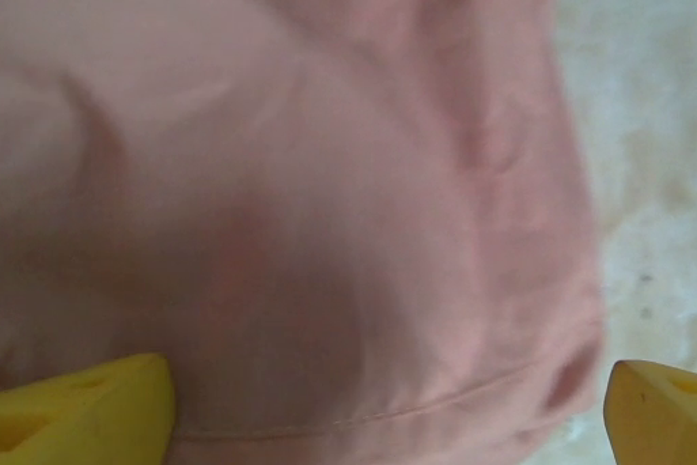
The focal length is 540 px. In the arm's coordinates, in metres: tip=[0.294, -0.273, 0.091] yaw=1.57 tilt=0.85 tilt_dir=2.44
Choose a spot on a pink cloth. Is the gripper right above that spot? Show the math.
Pink cloth: pixel (300, 159)
Where the gripper would land: (320, 364)
Offset right in the picture: about -0.003 m
Offset up in the picture: about 0.045 m
Picture right, in the arm's axes = (cos(yaw), sin(yaw)) = (cos(1.57), sin(1.57)) = (0.001, 1.000)
Picture up, in the arm's axes = (-sin(yaw), cos(yaw)) = (-1.000, 0.001)
Move = offset right * picture right + offset up * picture up = -0.003 * (0.001, 1.000) + 0.045 * (-1.000, 0.001) = (-0.045, -0.003) m
Target = tip + move = (0.294, -0.273) + (-0.045, -0.003) = (0.249, -0.276) m
Distance to move = sqrt((-0.045)^2 + (-0.003)^2) = 0.045 m
Lined up (within 0.02 m)? 0.045 >= 0.02, so no
